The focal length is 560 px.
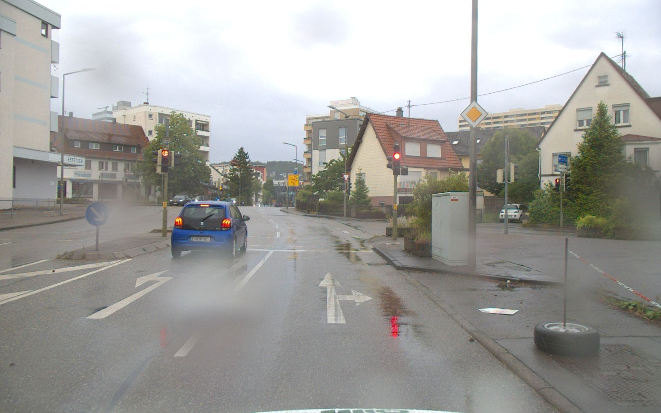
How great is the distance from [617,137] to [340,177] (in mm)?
27705

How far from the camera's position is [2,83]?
37817 mm

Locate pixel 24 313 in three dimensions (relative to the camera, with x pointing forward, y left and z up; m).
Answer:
(7.34, 4.11, -1.39)

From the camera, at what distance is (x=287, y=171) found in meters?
77.4

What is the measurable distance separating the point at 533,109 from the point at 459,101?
4.90ft

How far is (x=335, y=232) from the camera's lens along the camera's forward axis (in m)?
26.5

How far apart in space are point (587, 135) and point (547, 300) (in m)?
30.8

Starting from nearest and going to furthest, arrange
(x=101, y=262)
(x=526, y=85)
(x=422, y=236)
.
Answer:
(x=526, y=85)
(x=101, y=262)
(x=422, y=236)

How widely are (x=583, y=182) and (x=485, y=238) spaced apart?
1900 cm

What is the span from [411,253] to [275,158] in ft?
210

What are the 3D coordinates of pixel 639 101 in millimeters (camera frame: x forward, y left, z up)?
(35642, -19484, 6193)

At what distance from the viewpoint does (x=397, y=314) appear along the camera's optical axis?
753 cm

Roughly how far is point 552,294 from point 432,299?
193 centimetres

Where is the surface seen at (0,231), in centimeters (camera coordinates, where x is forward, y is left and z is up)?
(2328, 1405, -112)

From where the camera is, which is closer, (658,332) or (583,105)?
(658,332)

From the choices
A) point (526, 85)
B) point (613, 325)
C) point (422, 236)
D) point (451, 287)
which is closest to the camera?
point (613, 325)

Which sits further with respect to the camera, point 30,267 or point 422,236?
point 422,236

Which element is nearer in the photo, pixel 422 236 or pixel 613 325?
pixel 613 325

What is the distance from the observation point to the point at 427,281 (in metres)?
10.6

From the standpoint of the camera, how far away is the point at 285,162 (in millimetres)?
76935

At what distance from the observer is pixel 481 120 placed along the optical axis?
11.6 meters

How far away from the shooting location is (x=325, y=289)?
9.59 metres

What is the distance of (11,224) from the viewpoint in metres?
25.6
